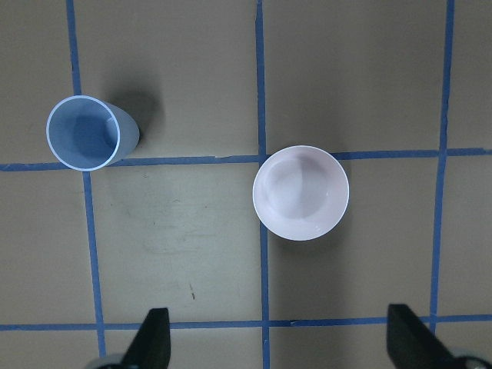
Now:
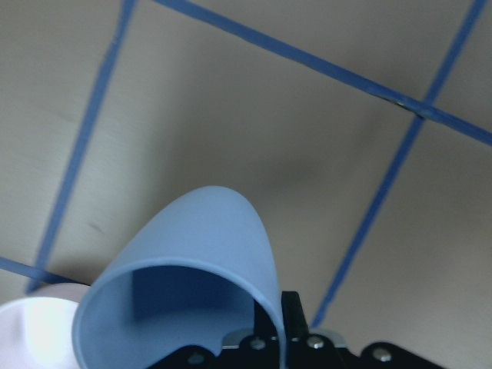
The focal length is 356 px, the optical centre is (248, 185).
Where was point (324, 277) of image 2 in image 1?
[434, 97]
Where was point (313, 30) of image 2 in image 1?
out of view
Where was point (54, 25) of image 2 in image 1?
[220, 11]
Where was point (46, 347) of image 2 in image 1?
[278, 209]
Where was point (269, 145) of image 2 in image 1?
[365, 25]
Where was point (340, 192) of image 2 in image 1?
[422, 36]
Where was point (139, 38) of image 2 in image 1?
out of view
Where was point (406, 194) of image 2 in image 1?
[466, 19]
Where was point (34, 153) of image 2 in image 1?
[233, 89]
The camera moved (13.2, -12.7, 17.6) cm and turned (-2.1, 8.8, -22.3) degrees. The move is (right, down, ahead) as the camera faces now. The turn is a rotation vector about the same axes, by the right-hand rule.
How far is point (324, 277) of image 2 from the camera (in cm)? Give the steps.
Match in image 1: (434, 97)
Lens distortion: small
With the camera's turn undone = (434, 97) rotated by (2.1, -8.8, 22.3) degrees = (391, 152)
Disparity in y = 152 − 277 = -125 px
Pixels from centre = 152 − 185 = -33 px
Depth = (focal length × move down − pixels from centre × move ahead) / disparity = (356 × (-12.7) − (-33) × 17.6) / (-125) = (-4521.2 − (-580.8)) / (-125) = -3940.4 / (-125) = 31.5 cm
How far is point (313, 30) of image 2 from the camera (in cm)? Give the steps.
Match in image 1: out of view, so can't triangulate
Estimated depth ≈ 27.5 cm
